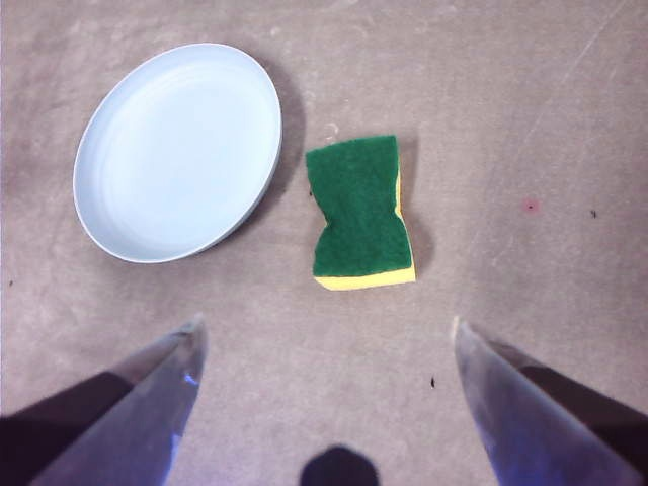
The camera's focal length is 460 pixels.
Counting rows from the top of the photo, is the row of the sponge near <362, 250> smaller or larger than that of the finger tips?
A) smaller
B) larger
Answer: A) smaller
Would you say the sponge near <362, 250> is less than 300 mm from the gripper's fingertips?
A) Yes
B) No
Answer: A) Yes
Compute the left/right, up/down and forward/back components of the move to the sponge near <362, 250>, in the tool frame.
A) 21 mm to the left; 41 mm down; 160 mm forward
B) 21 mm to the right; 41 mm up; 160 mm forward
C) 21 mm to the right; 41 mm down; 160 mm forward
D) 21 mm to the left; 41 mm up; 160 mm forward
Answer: C) 21 mm to the right; 41 mm down; 160 mm forward
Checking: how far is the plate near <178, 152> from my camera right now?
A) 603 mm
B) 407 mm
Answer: B) 407 mm
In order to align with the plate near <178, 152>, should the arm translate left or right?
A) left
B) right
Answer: A) left
